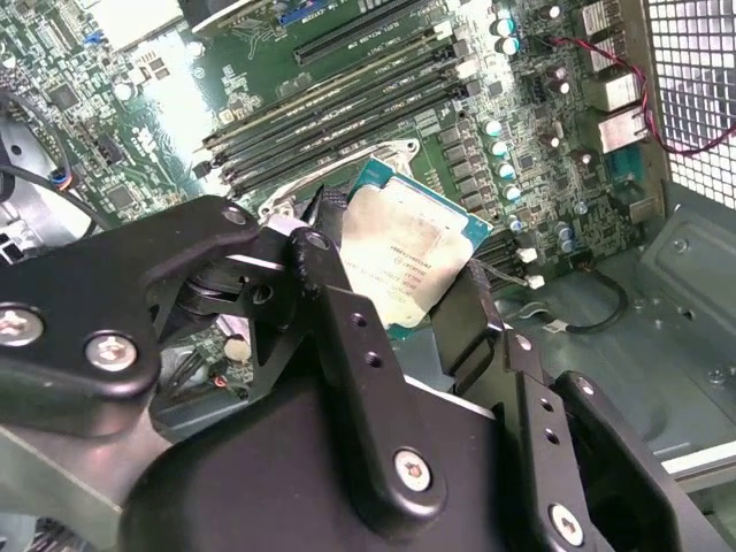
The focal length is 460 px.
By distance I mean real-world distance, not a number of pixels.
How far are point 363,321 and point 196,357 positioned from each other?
0.938 feet

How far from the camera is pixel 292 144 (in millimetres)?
256

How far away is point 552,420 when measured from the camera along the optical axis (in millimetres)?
93

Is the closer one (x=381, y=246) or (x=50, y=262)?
(x=50, y=262)

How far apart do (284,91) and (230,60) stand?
0.031m

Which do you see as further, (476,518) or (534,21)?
(534,21)

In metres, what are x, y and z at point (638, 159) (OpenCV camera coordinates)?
(0.153, -0.064, 0.254)

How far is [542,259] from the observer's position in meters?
0.295

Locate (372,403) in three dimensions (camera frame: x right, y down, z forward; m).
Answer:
(0.001, 0.020, 0.071)

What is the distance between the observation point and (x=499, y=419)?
0.320 ft

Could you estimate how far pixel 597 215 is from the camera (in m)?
0.284

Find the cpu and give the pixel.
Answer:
(403, 254)

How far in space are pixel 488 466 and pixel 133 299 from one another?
0.220 ft

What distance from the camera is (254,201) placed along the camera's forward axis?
274mm

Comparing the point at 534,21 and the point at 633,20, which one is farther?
the point at 534,21

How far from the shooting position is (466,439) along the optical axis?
8.6cm

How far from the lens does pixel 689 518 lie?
3.37 inches

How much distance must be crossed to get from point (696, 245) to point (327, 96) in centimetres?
19.8
